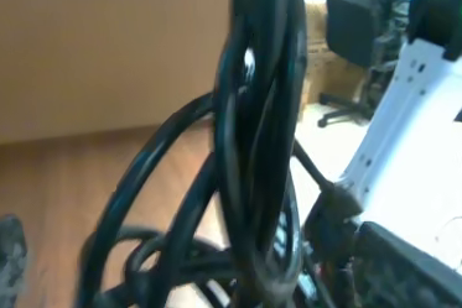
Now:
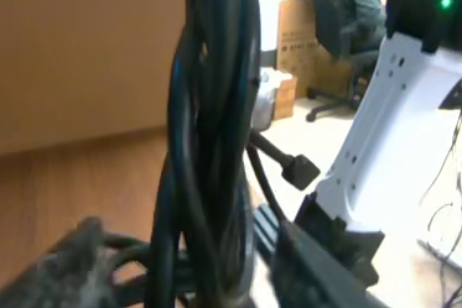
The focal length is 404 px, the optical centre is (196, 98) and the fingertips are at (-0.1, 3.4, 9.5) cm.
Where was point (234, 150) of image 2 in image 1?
[284, 134]
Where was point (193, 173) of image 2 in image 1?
[236, 155]
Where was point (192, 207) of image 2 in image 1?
[231, 190]
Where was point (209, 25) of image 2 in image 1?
[258, 19]
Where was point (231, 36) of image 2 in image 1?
[278, 31]
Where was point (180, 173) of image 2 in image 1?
[221, 156]
